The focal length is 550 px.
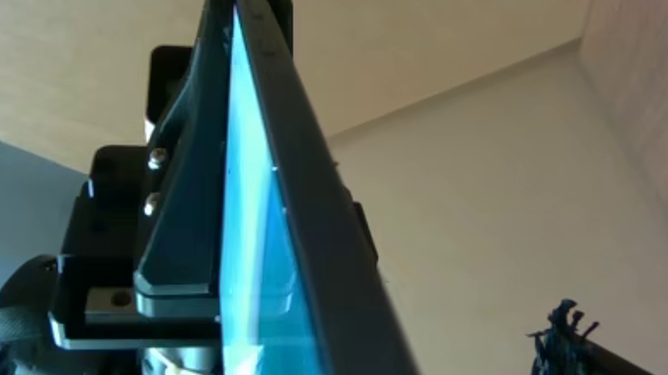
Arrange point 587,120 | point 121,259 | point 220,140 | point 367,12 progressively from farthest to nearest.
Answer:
point 587,120 → point 367,12 → point 121,259 → point 220,140

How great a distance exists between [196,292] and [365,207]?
861mm

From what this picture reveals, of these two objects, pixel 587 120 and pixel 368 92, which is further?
pixel 587 120

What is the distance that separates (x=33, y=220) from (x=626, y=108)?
2860mm

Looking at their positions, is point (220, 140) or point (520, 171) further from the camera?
point (520, 171)

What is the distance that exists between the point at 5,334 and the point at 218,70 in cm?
16.9

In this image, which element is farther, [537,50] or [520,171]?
[520,171]

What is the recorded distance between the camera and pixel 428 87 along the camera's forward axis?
0.880 metres

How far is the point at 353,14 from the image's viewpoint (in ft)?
2.063

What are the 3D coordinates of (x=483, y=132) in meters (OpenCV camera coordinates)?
(0.254, -0.097, 0.987)

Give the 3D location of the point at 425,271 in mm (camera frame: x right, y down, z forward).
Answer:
(148, 138, 952)

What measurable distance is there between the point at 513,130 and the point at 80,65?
2.326 ft

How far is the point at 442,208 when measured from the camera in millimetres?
970

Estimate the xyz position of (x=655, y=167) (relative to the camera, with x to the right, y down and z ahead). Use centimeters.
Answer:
(44.8, -2.9, 83.0)

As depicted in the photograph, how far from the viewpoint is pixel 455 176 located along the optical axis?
3.212 feet

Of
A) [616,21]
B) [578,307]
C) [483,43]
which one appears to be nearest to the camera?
[616,21]

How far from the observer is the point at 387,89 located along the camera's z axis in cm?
84.2

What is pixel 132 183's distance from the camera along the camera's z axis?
0.606ft

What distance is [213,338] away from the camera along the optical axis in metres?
0.164

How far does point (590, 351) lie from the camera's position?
0.287 feet

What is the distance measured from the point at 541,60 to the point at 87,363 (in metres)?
0.946

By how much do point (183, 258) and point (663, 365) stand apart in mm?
869

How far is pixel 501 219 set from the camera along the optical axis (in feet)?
3.088
